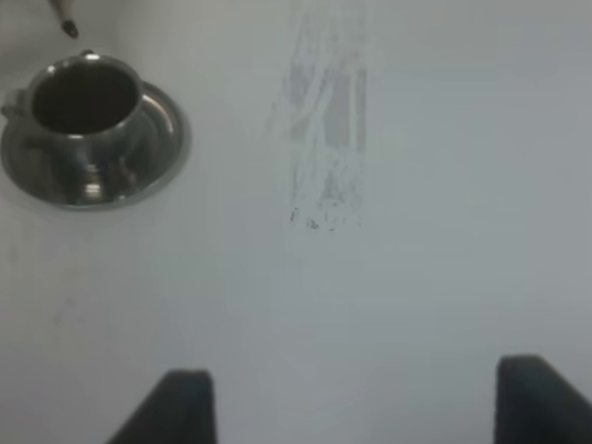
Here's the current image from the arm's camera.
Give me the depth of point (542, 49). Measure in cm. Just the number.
54.2
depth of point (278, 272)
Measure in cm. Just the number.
43.8
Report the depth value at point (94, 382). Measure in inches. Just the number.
15.8
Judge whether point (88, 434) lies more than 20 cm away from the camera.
yes
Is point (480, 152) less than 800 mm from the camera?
yes
